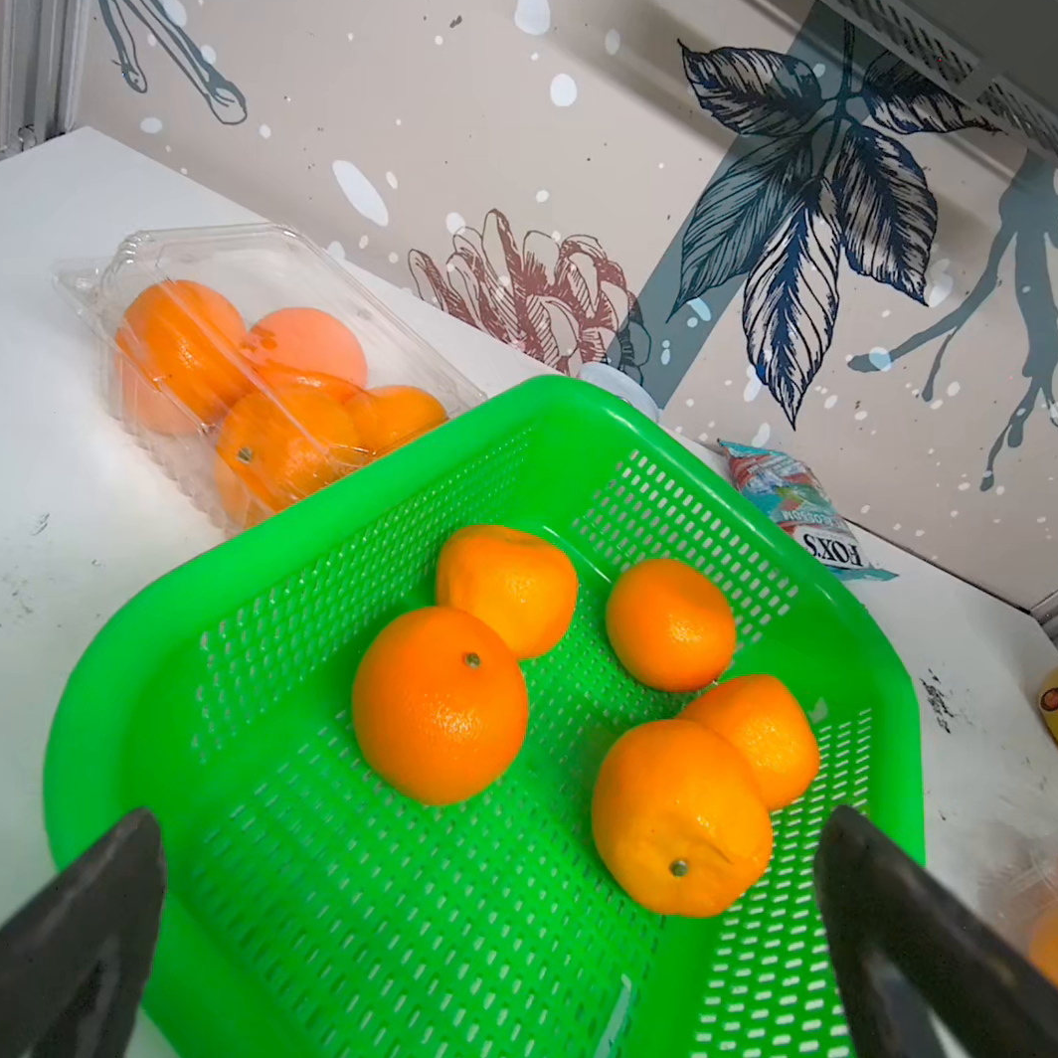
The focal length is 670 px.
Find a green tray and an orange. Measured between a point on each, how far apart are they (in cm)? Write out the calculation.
Green tray: at (379, 929), depth: about 25.5 cm
Orange: at (439, 705), depth: about 26.4 cm
Difference across the image: about 8.0 cm
Depth difference = 26.4 - 25.5 = 0.9 cm
Total distance = sqrt(difference across the image^2 + depth difference^2) = sqrt(8.0^2 + 0.9^2) = 8.1 cm
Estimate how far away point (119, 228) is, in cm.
49.1
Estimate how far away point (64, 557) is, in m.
0.301
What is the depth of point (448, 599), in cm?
33.1
